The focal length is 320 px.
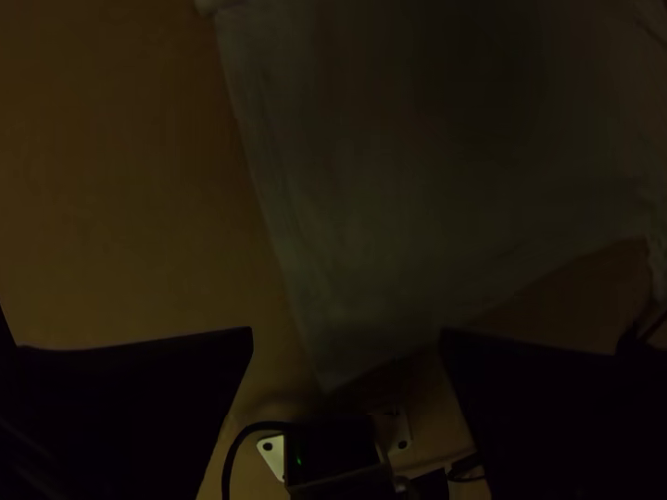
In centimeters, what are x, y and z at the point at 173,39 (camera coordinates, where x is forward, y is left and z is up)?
(15.7, 10.6, 13.8)

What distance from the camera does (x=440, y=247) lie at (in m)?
0.196

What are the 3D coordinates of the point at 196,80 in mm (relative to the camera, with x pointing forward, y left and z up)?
(164, 85, 104)

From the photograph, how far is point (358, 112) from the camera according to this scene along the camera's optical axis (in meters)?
0.178

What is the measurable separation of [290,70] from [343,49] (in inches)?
1.42

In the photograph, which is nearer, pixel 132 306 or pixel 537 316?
pixel 132 306

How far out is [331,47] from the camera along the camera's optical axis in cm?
17.0

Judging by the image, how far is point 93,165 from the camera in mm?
162

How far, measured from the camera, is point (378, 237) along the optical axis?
0.625 ft

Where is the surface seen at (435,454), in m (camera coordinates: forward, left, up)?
(0.223, -0.086, -0.175)

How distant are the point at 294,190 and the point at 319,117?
46mm

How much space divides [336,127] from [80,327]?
0.226 metres

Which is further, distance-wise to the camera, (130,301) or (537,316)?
(537,316)

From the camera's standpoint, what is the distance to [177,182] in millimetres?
172

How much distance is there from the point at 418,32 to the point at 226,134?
142mm

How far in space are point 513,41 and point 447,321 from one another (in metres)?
0.223

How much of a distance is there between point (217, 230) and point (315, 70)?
112 mm

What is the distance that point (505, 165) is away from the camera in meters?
0.194

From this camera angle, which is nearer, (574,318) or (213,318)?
(213,318)

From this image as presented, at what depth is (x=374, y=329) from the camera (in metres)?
0.199

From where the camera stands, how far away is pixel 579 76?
0.625ft
